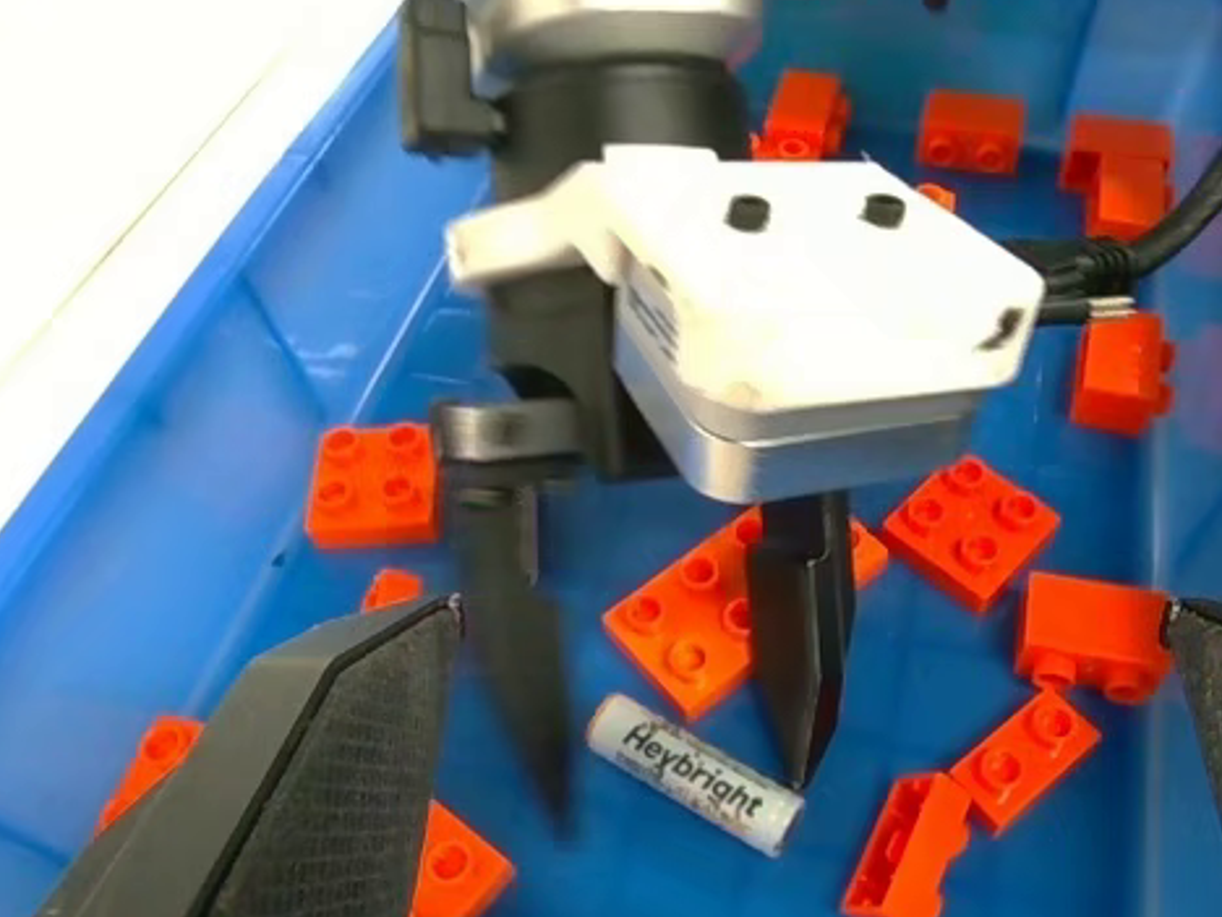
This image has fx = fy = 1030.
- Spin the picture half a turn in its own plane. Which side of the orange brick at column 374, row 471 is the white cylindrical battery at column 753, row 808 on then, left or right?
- Left.
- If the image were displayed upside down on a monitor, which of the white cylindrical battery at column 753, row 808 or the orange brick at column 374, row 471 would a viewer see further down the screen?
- The orange brick.
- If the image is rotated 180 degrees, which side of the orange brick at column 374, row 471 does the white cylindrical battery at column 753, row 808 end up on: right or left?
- Left.
